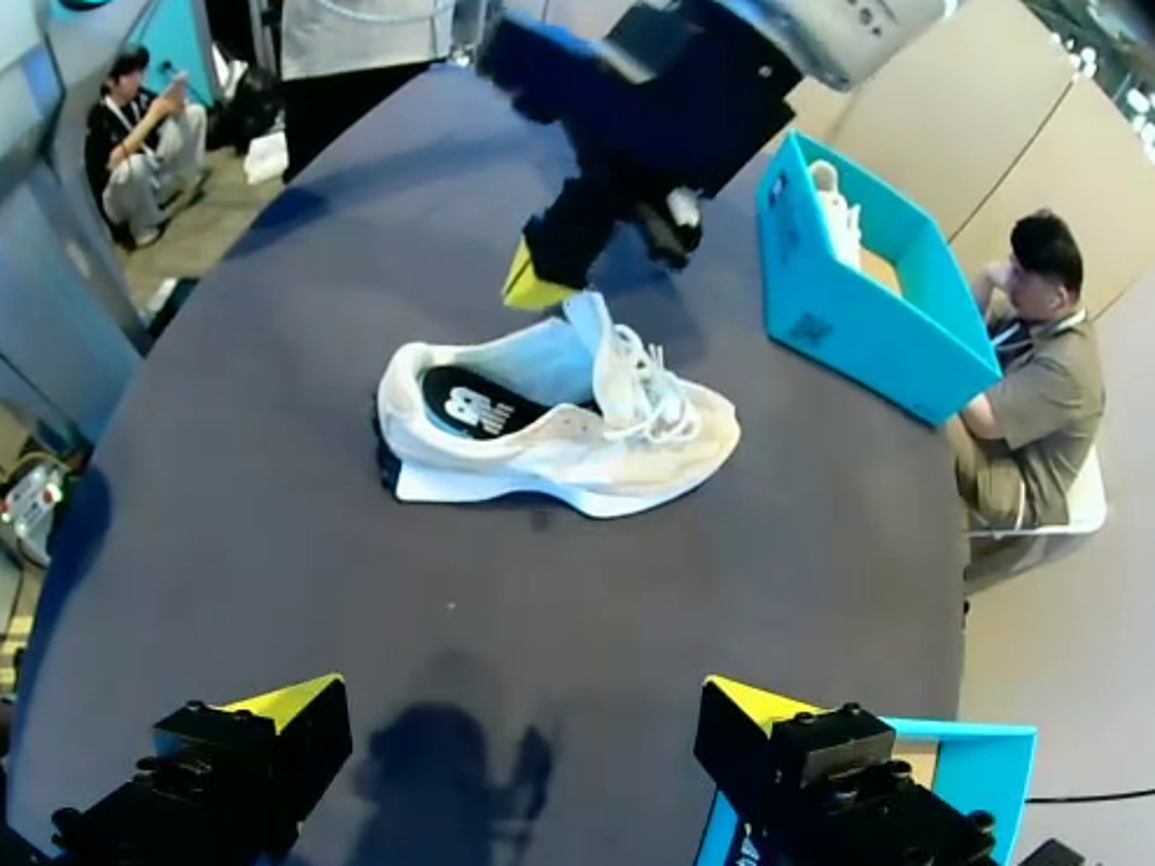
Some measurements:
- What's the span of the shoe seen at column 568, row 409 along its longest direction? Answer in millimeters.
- Around 248 millimeters, longest side.
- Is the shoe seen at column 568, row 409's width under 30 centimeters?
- yes
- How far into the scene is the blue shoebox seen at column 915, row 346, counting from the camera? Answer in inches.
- Around 16.0 inches.
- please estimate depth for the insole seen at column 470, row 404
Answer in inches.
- I'd say 12.9 inches.
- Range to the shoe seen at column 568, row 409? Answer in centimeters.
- Close to 29.0 centimeters.
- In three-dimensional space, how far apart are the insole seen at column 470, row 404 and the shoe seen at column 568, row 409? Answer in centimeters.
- Approximately 7.4 centimeters.
